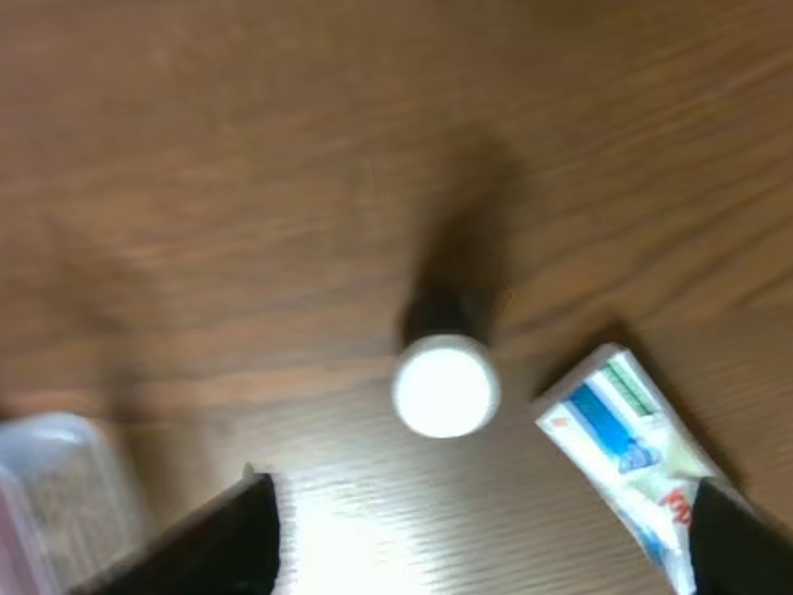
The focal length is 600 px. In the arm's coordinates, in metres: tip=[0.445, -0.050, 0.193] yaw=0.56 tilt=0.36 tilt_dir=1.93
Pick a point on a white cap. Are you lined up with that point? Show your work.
White cap: at (444, 379)
Going straight down, the gripper lands at: (461, 396)
Error right in the picture ≈ -0.005 m
Error up in the picture ≈ 0.005 m
Picture right, in the arm's axes = (cos(yaw), sin(yaw)) = (cos(0.56), sin(0.56)) = (0.847, 0.531)
Picture up, in the arm's axes = (-sin(yaw), cos(yaw)) = (-0.531, 0.847)
Move = error right · picture right + error up · picture up = -0.005 · (0.847, 0.531) + 0.005 · (-0.531, 0.847) = (-0.007, 0.002) m
New position = tip + move = (0.445, -0.050) + (-0.007, 0.002) = (0.438, -0.048) m
Distance to move = √((-0.007)² + 0.002²) = 0.007 m
Lined up (within 0.02 m)? 0.007 < 0.02, so yes
